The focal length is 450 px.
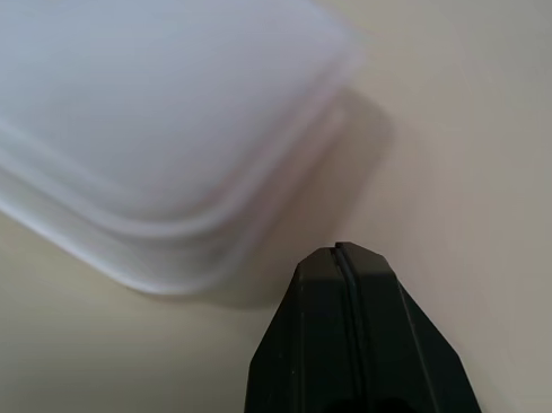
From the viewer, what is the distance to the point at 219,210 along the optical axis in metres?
0.085

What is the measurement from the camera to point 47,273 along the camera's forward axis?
0.288 feet

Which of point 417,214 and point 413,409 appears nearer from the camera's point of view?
point 413,409

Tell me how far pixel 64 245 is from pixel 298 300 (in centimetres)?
5.0

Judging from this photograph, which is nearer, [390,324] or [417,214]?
[390,324]

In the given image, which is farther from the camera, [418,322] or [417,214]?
[417,214]

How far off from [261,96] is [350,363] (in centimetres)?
5.9

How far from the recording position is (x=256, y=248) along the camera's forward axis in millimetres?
93

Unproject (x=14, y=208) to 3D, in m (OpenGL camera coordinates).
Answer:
(-0.051, 0.000, -0.090)

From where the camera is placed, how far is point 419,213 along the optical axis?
112 millimetres

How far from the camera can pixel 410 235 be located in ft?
0.354

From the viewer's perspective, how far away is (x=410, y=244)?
0.107m

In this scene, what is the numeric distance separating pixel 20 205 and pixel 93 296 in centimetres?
2.3

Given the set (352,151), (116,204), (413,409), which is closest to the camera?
(413,409)

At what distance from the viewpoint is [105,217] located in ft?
0.275

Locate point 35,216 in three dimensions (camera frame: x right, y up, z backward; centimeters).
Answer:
(-4.7, -0.2, -8.9)

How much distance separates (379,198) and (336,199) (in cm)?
1.2

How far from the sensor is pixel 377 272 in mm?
73

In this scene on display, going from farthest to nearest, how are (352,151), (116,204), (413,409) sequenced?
(352,151)
(116,204)
(413,409)

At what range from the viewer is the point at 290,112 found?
99 mm

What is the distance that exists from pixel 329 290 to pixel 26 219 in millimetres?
62

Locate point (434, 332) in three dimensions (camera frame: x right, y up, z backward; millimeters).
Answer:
(24, -19, -67)
